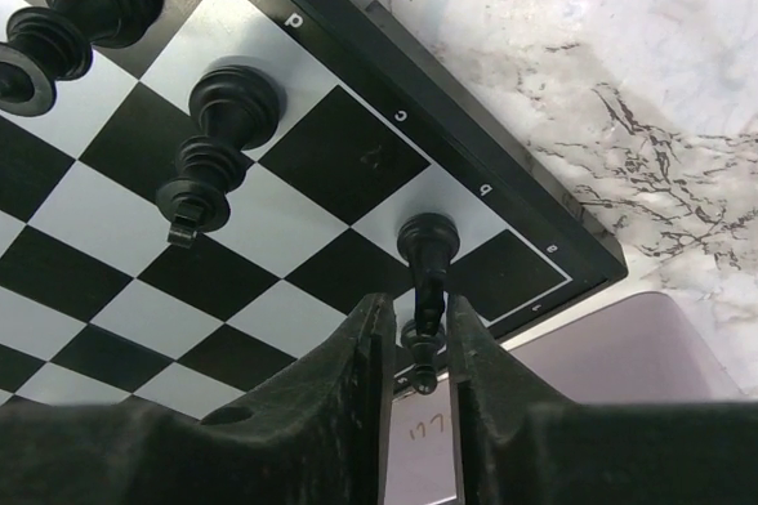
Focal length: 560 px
To center the gripper on the black-and-white checkered board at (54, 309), go left or right? For the black-and-white checkered board, it's left.
